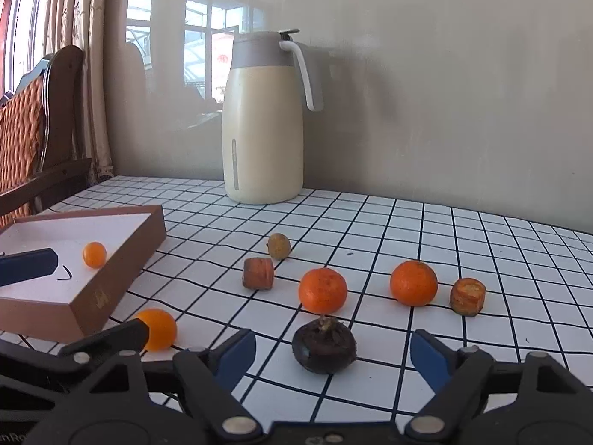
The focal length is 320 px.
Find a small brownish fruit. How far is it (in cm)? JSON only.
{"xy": [466, 299], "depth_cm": 26.6}
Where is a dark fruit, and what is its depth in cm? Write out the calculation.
Position in the image: (324, 345)
Edges: (296, 359), (352, 334)
Size in pixels = √((352 - 296)² + (359 - 334)²) = 61 px
Actual size ≈ 4.2 cm
Distance from the camera = focal length · actual size / size in pixels = 320 · 4.2 / 61 = 22.0 cm
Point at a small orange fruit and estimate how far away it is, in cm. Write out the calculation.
Position in the image: (412, 280)
Edges: (389, 283), (437, 283)
Size in pixels = 437 - 389 = 48 px
Actual size ≈ 4.3 cm
Distance from the camera = focal length · actual size / size in pixels = 320 · 4.3 / 48 = 28.7 cm
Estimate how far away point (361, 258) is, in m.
0.36
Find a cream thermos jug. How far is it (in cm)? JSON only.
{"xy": [262, 135], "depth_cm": 44.6}
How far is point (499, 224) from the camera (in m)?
0.47
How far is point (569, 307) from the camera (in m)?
0.28
